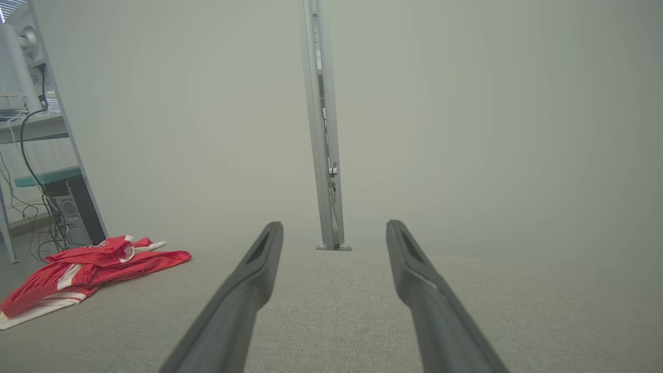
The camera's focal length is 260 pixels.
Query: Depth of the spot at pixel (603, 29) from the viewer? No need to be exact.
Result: 50 centimeters
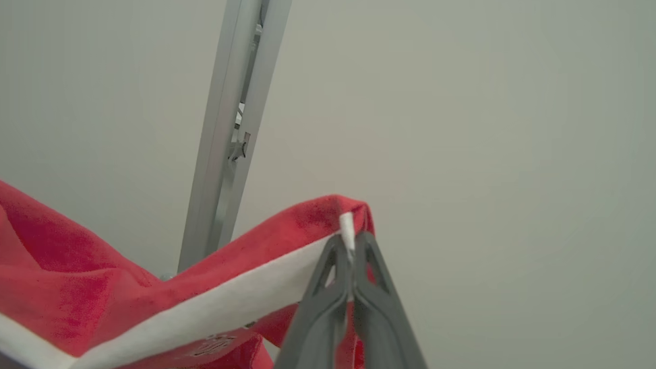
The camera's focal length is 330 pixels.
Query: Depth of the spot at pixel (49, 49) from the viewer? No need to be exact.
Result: 55 centimeters
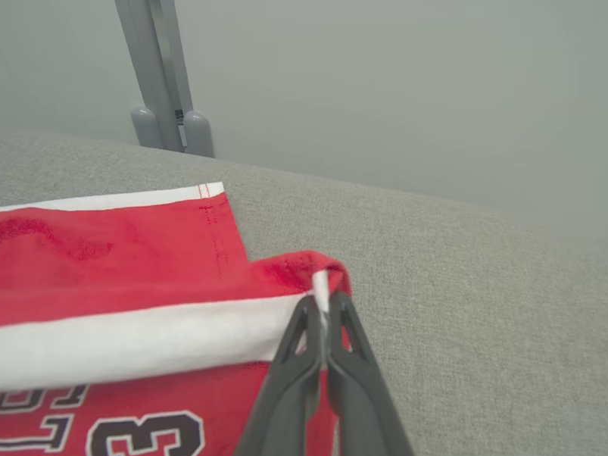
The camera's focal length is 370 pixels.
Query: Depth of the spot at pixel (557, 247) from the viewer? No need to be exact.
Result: 29 centimeters
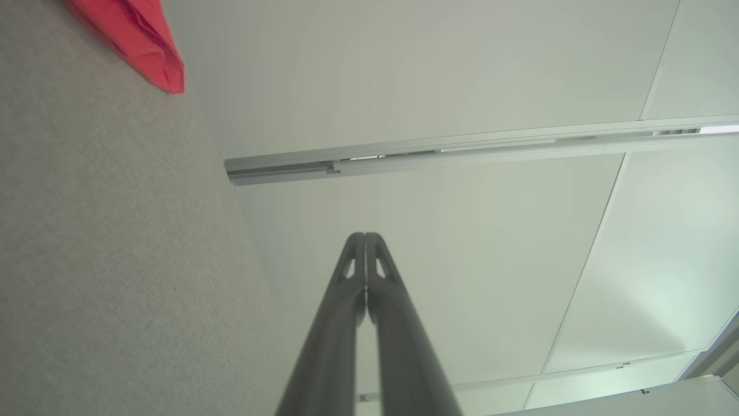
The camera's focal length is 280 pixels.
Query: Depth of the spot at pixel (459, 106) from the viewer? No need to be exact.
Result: 64 centimeters
